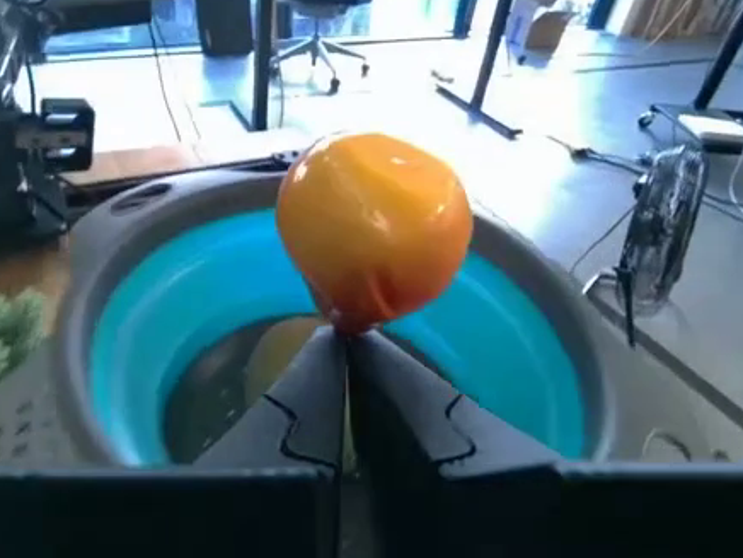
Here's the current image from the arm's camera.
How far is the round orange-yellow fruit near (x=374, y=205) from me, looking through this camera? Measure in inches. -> roughly 3.3 inches
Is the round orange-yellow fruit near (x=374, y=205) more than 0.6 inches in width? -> yes
